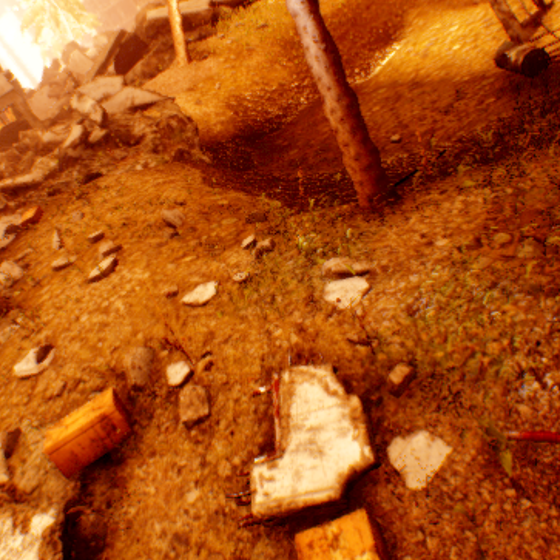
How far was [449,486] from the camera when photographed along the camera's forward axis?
361 cm

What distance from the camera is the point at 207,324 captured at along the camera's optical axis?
5.70 metres

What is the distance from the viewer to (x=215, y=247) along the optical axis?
6.96 meters

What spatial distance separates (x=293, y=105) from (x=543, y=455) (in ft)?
43.0

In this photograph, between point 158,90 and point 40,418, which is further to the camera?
point 158,90

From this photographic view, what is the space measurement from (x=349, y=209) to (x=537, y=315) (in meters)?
3.39

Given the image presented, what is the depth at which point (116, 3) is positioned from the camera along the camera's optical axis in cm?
6943

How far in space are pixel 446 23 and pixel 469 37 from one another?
5.97ft

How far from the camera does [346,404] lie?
4061 mm

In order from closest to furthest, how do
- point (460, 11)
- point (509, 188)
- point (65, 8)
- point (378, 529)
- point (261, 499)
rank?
point (378, 529)
point (261, 499)
point (509, 188)
point (460, 11)
point (65, 8)

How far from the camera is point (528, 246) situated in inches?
183

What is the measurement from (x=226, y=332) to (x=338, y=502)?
2241 mm

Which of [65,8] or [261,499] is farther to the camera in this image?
[65,8]

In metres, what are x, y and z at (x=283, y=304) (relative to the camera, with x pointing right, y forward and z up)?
(0.02, 5.42, -0.23)

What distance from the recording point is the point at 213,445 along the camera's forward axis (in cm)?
460

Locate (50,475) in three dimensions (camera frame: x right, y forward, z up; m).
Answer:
(-2.25, 5.02, -1.86)

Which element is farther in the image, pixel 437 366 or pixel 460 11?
pixel 460 11

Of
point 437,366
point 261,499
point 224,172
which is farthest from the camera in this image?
point 224,172

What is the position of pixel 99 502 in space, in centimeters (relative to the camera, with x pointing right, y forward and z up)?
(-164, 471, -194)

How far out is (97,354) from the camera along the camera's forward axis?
617 cm

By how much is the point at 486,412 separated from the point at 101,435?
11.1 ft

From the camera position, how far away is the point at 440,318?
14.6 feet

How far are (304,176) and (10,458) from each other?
7385 mm
